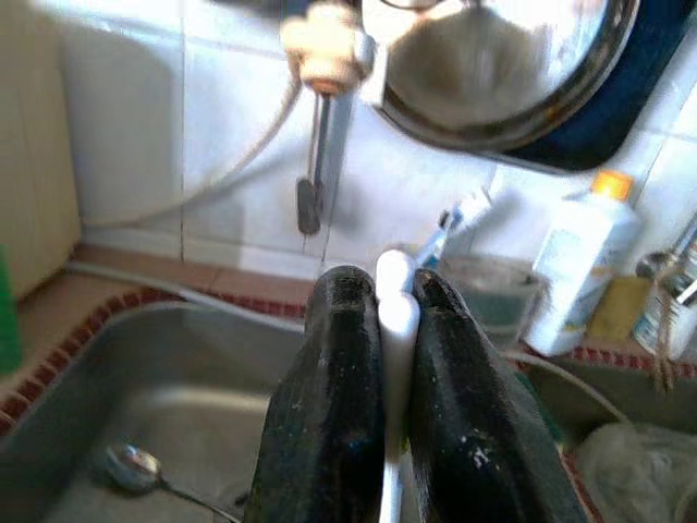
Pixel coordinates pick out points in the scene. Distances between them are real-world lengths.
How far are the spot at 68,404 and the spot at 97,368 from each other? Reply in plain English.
About 4.9 cm.
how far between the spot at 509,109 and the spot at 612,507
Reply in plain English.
Estimated: 46.5 cm.
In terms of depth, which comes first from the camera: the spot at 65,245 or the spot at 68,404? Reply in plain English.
Going with the spot at 68,404.
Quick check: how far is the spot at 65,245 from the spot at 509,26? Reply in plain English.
roughly 50.6 cm
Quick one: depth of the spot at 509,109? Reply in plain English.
42.0 cm, roughly.
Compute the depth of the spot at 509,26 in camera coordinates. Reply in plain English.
Maybe 39.0 cm.
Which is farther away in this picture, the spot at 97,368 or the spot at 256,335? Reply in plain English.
I'd go with the spot at 256,335.
